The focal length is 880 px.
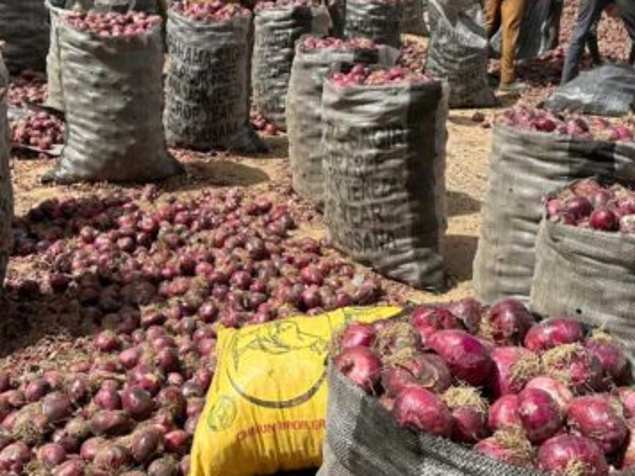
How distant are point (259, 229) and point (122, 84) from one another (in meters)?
1.32

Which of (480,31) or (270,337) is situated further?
(480,31)

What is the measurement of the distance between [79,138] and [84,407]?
276cm

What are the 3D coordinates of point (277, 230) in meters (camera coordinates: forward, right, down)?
(5.02, -0.23, -0.04)

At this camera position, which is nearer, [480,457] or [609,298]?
[480,457]

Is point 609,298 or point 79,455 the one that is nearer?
point 609,298

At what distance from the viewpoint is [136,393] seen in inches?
122

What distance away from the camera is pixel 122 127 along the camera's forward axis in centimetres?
546

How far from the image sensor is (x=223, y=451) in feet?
8.67

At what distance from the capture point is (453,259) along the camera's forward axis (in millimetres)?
5099

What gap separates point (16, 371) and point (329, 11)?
458 centimetres

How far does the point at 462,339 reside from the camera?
1760 mm

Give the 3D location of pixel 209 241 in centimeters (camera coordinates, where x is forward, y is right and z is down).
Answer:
(472, -58, 2)

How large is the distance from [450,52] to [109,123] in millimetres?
4276

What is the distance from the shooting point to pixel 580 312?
2.51 m

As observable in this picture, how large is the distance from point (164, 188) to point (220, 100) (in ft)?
3.25

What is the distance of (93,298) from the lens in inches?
160

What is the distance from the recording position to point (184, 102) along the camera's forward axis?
6408 millimetres

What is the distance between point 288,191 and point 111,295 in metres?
1.97

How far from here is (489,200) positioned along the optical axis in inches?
156

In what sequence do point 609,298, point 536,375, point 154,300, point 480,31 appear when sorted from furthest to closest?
1. point 480,31
2. point 154,300
3. point 609,298
4. point 536,375

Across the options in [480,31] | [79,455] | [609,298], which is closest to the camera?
[609,298]

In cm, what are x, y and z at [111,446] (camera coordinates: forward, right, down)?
(287, -68, 68)
